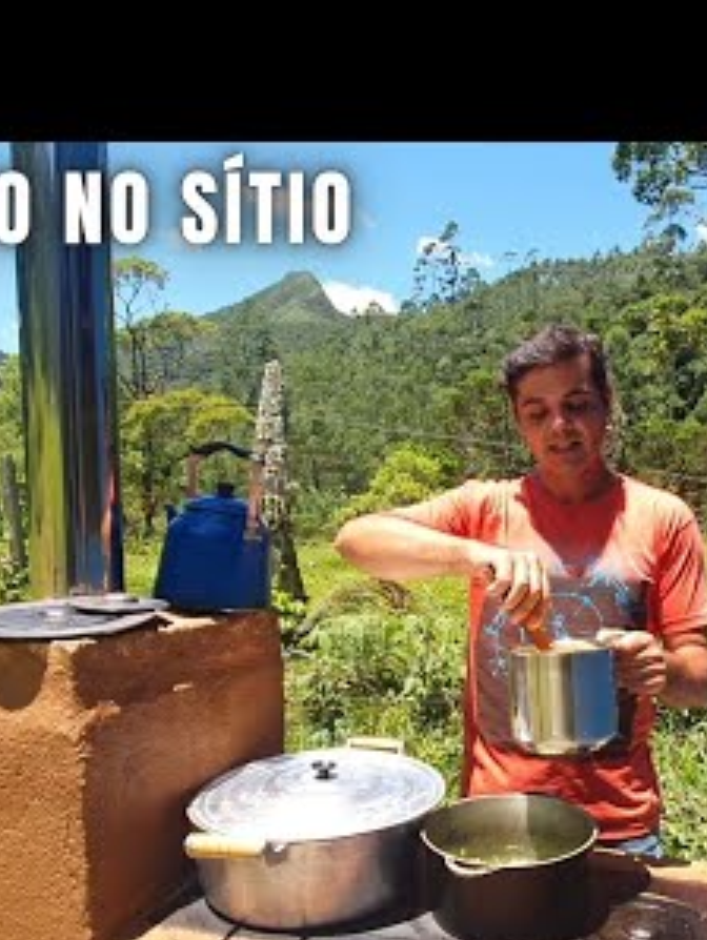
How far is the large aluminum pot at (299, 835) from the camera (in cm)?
160.2
